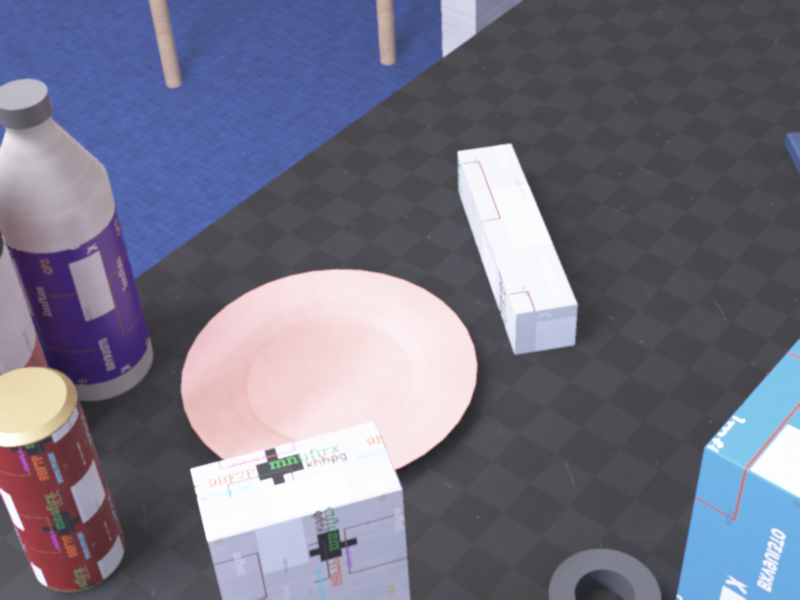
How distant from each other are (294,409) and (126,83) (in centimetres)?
155.1

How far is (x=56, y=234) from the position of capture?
0.717 meters

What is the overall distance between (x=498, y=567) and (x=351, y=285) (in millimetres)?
242

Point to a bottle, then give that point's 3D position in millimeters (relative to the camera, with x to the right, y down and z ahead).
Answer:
[68,249], at (-192, -29, 727)

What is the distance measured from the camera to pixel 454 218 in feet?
3.049

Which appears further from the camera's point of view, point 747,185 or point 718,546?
point 747,185

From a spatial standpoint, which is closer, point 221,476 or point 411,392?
point 221,476

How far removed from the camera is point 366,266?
2.935 ft

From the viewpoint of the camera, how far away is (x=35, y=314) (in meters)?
0.767

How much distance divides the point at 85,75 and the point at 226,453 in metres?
1.632

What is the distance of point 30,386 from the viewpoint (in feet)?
2.091

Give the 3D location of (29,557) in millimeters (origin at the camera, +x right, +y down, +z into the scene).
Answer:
(-204, 142, 691)

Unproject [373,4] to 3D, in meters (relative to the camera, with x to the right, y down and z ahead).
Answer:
(-0.050, -0.559, 2.377)

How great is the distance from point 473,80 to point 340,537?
594mm

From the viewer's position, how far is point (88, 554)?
68.5cm

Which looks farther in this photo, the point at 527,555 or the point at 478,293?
the point at 478,293

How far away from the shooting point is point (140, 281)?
2.933 ft

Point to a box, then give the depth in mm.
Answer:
(516, 250), 841 mm

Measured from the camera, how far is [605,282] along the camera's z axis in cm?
87.1
